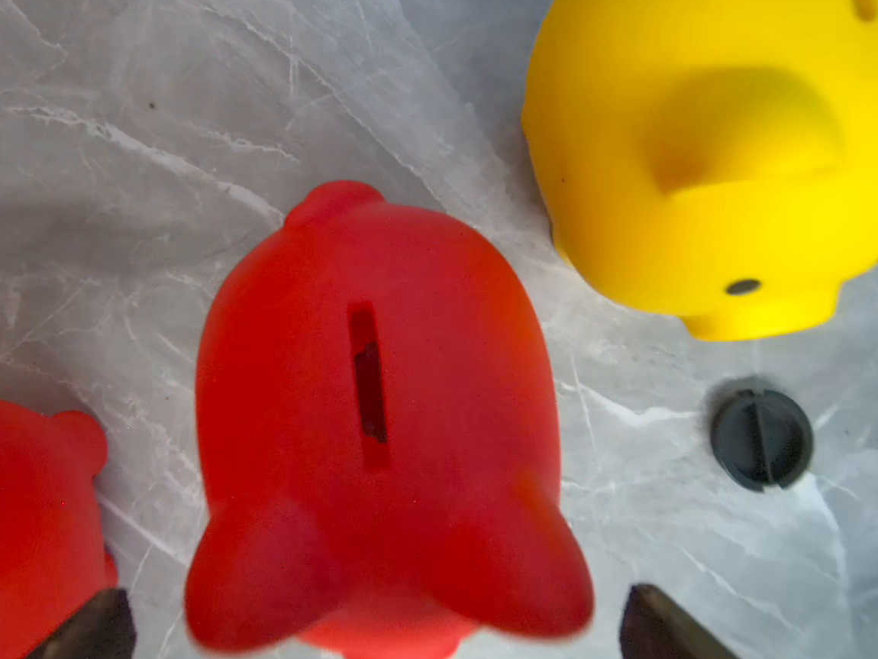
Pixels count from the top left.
Q: Not the pixel distance, the real one: how far is the red piggy bank at (378,431) from the black plug at (761,438)? A rough figure will do. Spell it out.
A: seventeen centimetres
Q: Tell me how wide the black plug is. A rough figure will do. Spell it out.
A: four centimetres
